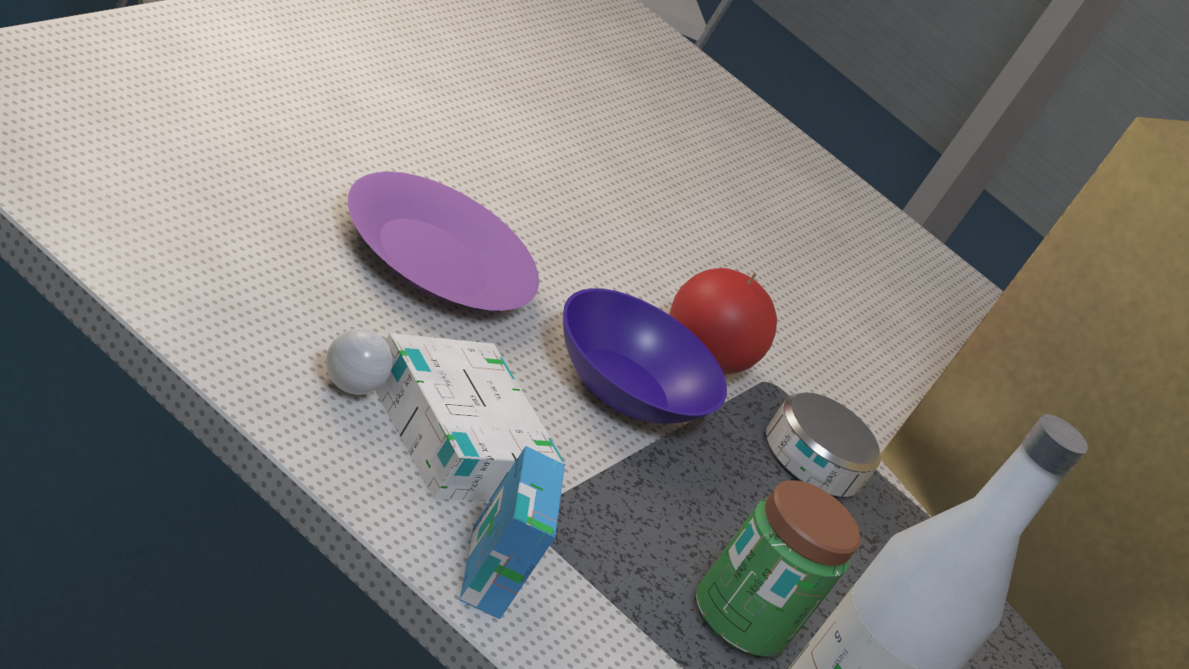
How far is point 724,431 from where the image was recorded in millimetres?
1601

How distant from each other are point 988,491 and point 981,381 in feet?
1.511

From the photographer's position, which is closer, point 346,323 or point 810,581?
point 810,581

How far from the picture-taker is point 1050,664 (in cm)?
157.7

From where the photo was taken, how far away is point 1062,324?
1576 millimetres

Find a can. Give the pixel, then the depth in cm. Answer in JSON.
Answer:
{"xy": [823, 444], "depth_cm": 158.6}

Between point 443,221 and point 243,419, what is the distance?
1.129 feet

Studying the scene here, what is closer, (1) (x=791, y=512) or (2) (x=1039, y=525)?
(1) (x=791, y=512)

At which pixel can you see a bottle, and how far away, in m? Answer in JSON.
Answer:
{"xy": [946, 570], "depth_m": 1.176}

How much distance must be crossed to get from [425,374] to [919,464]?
0.459 m

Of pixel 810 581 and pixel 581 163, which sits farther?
pixel 581 163

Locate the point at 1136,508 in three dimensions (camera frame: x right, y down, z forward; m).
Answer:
(0.387, 0.124, 1.540)

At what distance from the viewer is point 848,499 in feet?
5.300

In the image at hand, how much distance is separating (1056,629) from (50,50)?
2.764ft

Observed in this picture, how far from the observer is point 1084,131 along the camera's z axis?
4.333 metres

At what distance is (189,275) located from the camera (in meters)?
1.412

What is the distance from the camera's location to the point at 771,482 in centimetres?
157.8

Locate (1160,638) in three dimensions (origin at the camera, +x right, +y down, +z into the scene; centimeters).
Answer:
(40.1, 21.6, 153.1)

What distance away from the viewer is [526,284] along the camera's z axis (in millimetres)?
1586
